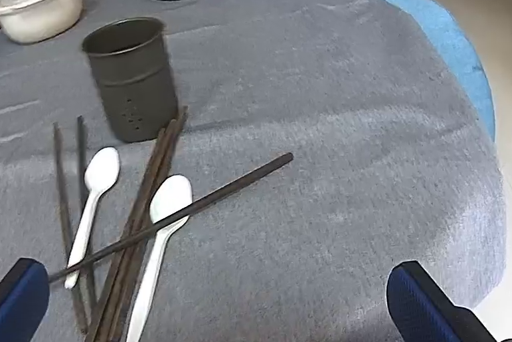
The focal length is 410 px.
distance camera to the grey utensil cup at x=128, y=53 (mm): 329
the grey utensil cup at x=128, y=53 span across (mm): 69
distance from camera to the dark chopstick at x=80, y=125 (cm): 41.9
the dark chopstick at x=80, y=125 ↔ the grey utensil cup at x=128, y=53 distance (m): 0.127
